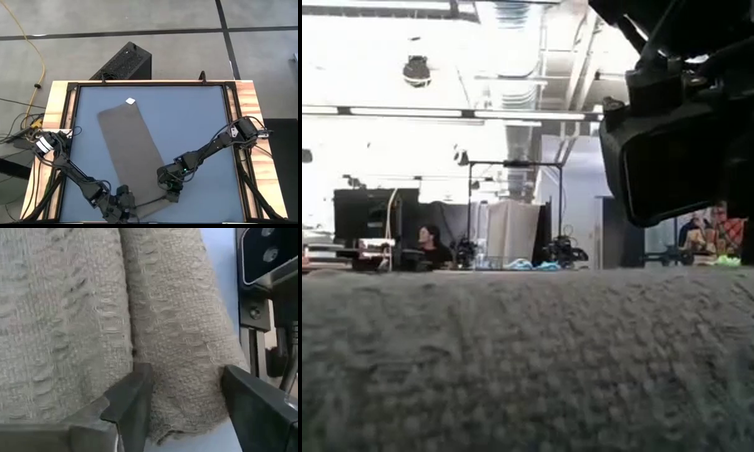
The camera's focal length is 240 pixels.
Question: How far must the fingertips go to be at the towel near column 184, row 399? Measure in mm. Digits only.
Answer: 11

